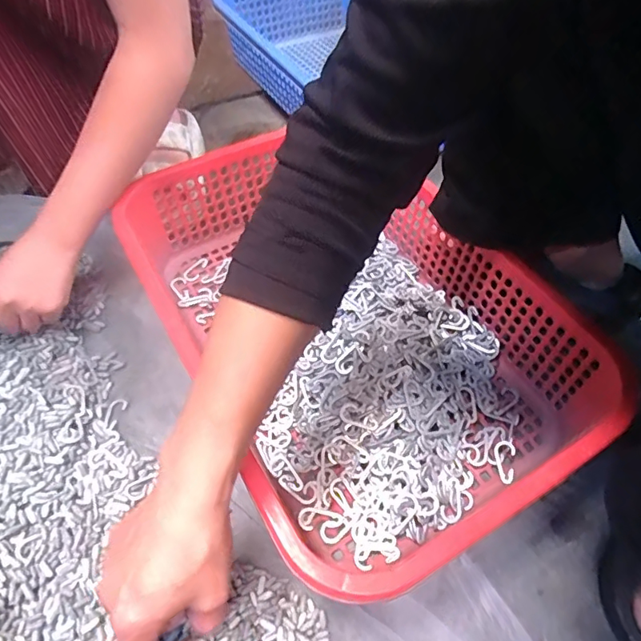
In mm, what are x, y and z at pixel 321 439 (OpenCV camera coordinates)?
(1, 107, 435)

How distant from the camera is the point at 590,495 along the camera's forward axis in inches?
16.31

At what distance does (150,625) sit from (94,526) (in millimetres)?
153

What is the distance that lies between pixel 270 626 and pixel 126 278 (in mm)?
395

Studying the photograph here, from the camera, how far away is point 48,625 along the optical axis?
35.6 cm

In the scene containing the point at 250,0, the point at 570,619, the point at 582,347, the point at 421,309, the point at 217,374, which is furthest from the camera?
the point at 250,0

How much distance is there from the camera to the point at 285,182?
270 mm

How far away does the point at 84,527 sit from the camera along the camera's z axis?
0.39 m

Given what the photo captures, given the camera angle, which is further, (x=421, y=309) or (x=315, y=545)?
(x=421, y=309)

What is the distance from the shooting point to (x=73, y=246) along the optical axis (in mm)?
477

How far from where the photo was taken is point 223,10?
841mm

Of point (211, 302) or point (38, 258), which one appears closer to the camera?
point (38, 258)

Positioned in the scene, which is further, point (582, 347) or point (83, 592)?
point (582, 347)

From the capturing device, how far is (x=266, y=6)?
0.87 meters

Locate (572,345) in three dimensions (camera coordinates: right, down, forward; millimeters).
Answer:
(218, 22, 415)

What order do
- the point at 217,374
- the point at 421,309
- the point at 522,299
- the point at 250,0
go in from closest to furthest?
the point at 217,374 → the point at 522,299 → the point at 421,309 → the point at 250,0

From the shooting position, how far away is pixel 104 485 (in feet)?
1.36

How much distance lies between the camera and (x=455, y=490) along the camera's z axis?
0.41 metres

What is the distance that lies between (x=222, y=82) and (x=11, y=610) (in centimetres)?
110.3

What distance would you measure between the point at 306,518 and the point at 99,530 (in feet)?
0.54

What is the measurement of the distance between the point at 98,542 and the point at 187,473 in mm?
174

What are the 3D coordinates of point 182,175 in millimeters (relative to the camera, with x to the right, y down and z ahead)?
(-148, -156, 544)

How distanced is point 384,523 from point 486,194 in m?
0.30
